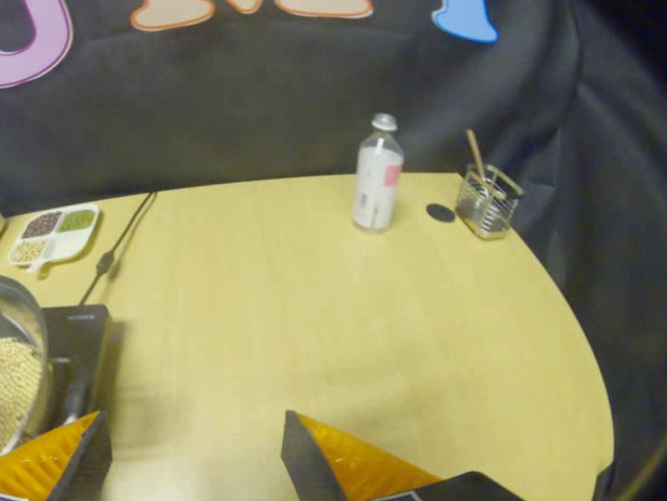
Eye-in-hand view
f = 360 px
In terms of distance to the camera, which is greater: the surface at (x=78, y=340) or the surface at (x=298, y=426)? The surface at (x=78, y=340).
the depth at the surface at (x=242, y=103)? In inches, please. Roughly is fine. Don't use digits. Twenty inches.
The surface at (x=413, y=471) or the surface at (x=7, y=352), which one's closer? The surface at (x=413, y=471).
